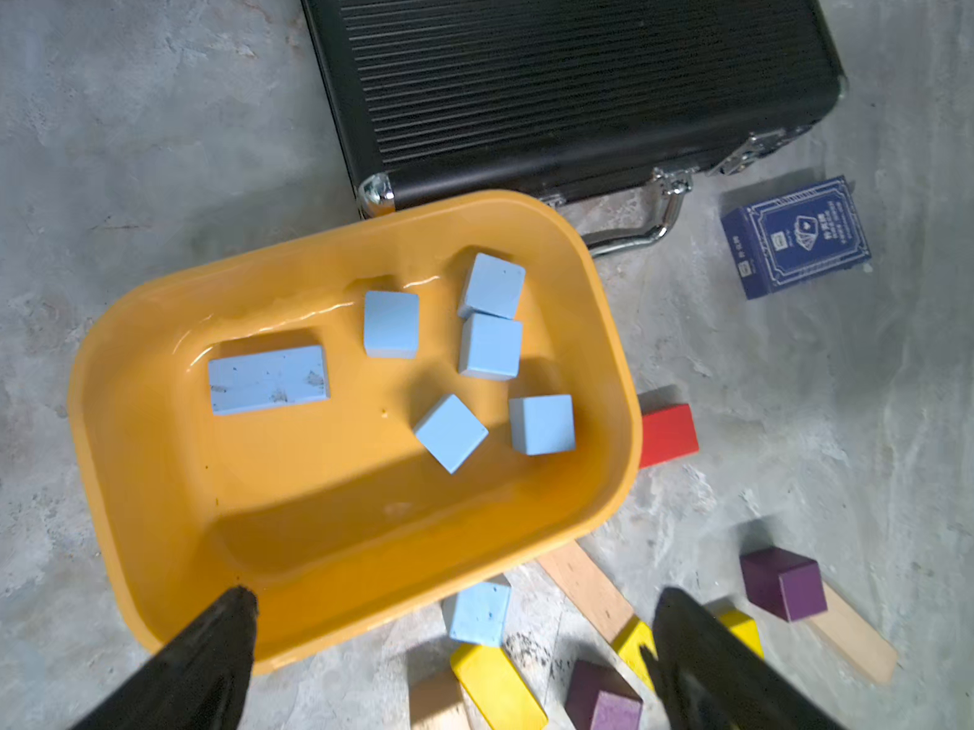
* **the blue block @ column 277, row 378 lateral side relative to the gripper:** left
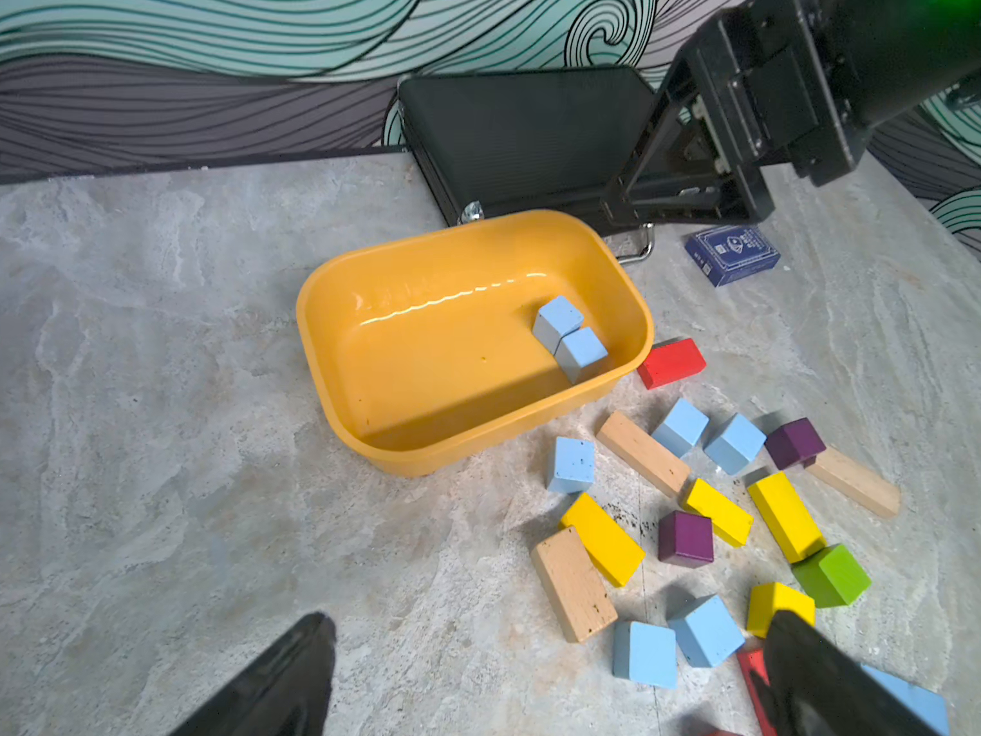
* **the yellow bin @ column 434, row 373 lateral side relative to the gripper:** left
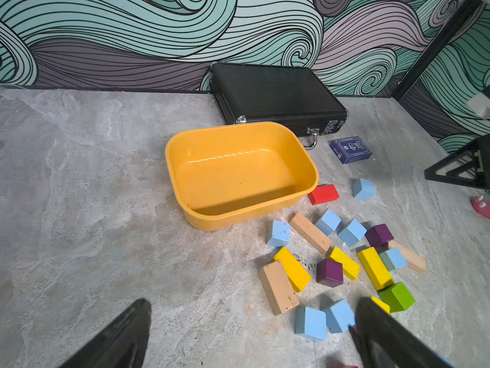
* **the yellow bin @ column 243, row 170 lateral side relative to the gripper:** left
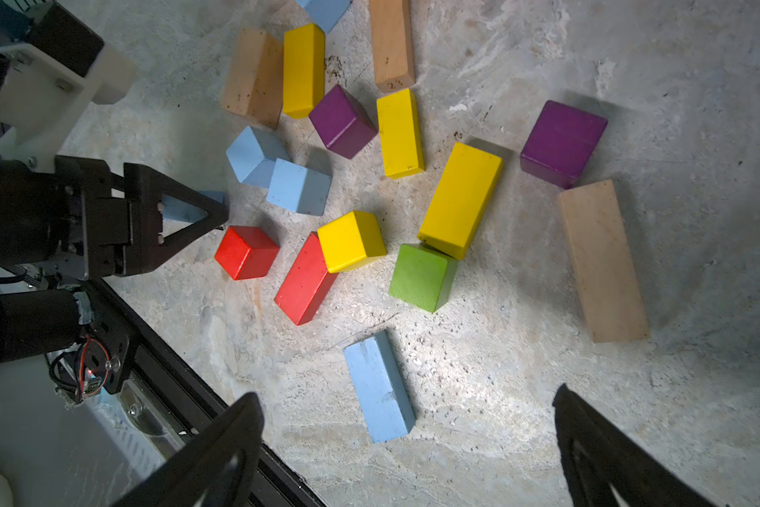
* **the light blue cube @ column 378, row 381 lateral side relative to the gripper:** left
